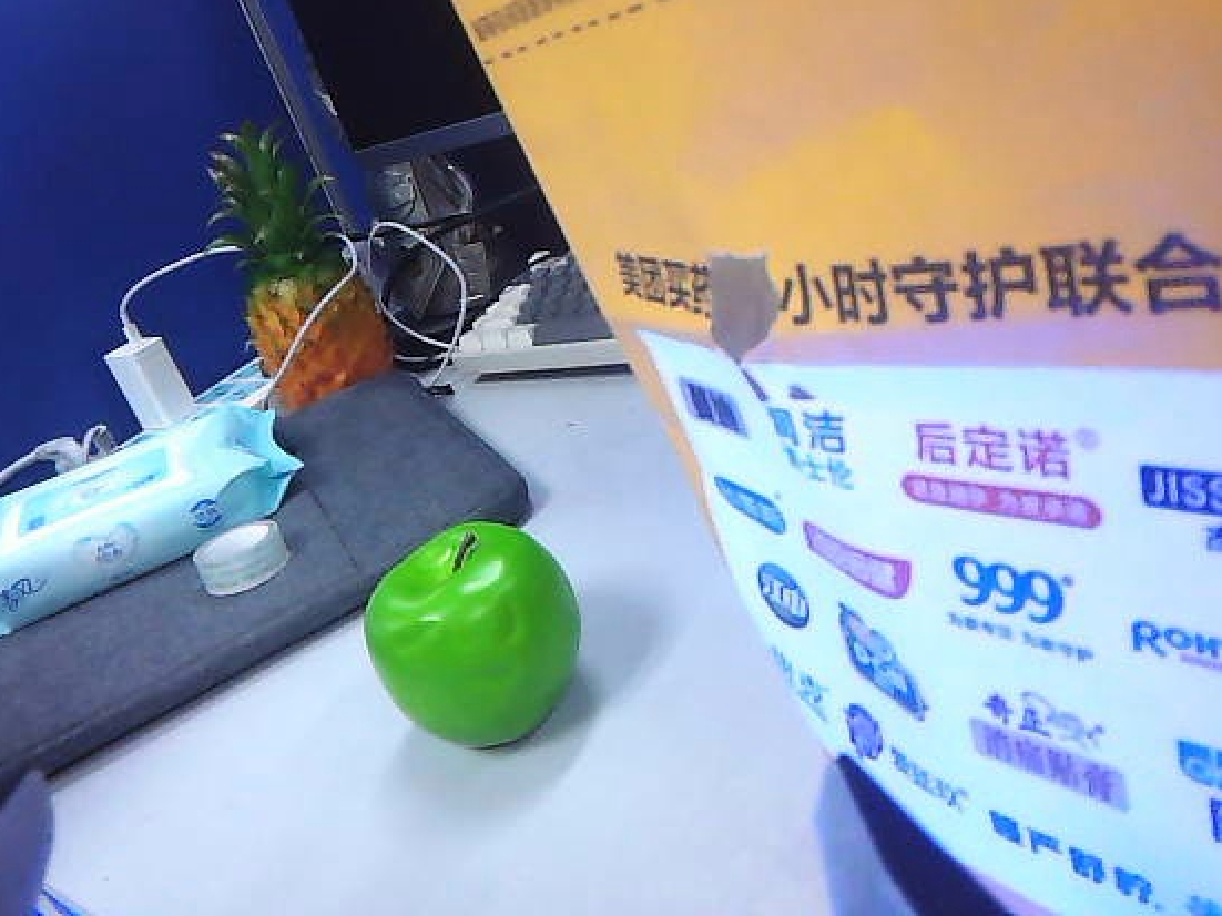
**How far does the green apple at pixel (475, 617) lie from the point of view of this shot? (in centimeters) Format: JSON**
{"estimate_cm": 36.0}

**Estimate the green apple at pixel (475, 617)'s real width, not how big it looks in the image. (in centimeters) Format: JSON**
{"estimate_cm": 7.9}

